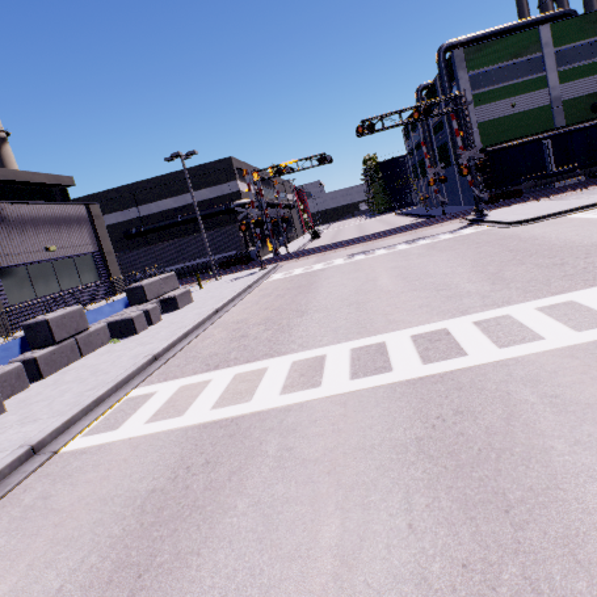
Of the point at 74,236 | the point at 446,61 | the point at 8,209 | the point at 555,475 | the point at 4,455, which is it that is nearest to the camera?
the point at 555,475

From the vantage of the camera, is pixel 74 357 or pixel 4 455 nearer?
pixel 4 455

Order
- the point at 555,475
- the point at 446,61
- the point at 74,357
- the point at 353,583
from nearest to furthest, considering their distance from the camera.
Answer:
the point at 353,583
the point at 555,475
the point at 74,357
the point at 446,61

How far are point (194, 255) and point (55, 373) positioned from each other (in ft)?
87.0

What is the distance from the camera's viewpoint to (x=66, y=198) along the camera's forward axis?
33485 mm

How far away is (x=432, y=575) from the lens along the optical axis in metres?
3.60

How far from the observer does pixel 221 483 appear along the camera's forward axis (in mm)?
5877

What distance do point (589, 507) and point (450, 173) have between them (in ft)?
171

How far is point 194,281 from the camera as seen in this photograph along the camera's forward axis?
36325 millimetres

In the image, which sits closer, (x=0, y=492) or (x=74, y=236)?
(x=0, y=492)

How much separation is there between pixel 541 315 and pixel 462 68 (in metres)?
38.0

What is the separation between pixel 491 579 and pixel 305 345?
778cm

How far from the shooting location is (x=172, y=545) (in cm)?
496

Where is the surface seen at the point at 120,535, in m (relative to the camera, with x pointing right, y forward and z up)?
(-2.12, 5.41, -2.84)

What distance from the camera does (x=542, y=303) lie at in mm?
9195

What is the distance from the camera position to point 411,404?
6.46 m

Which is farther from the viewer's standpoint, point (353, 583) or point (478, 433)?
point (478, 433)

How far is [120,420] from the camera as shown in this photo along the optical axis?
9329mm

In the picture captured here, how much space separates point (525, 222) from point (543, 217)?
97cm

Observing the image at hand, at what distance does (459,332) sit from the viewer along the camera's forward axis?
29.1ft

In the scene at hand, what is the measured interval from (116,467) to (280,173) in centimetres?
3634

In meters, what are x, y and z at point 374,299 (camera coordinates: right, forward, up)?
(2.59, 13.98, -0.01)

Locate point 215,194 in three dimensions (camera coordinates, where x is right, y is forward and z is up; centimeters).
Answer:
(-841, 4353, 1083)
